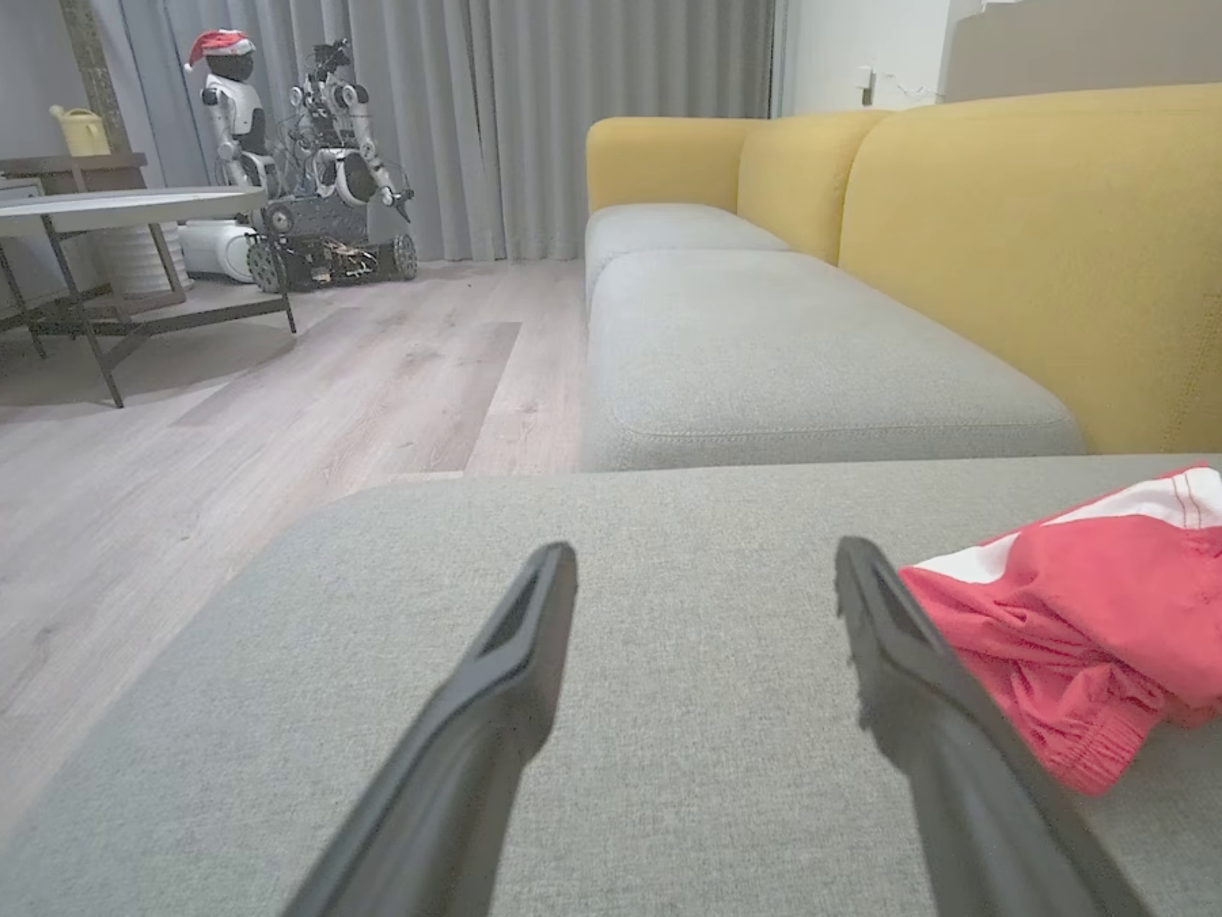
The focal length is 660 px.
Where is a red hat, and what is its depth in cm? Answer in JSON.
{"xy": [221, 41], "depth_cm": 275.8}
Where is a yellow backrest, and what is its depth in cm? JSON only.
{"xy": [1187, 241], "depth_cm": 65.7}
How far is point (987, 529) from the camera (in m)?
0.416
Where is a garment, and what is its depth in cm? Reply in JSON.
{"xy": [1157, 607], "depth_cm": 24.2}
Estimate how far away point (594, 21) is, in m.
3.169
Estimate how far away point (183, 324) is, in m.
1.971
